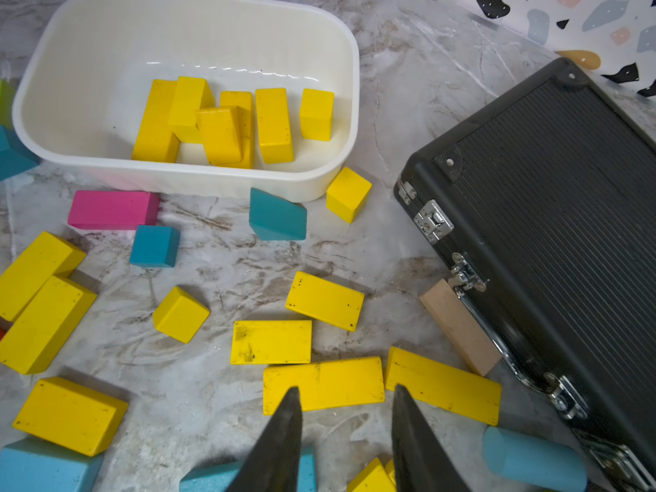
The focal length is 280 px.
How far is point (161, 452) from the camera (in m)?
0.200
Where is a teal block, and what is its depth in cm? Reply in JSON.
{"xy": [278, 217], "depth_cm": 23.3}
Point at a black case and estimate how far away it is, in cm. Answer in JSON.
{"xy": [592, 253], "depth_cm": 20.7}
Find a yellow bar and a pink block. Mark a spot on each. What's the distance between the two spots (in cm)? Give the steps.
Yellow bar: at (439, 385), depth ~ 21.6 cm
Pink block: at (103, 210), depth ~ 23.0 cm
Difference across the image ~ 30.4 cm
Depth difference = 23.0 - 21.6 = 1.4 cm
Distance = sqrt(difference across the image**2 + depth difference**2) = sqrt(30.4**2 + 1.4**2) = 30.4 cm
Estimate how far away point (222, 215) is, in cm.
25.3
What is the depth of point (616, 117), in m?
0.247
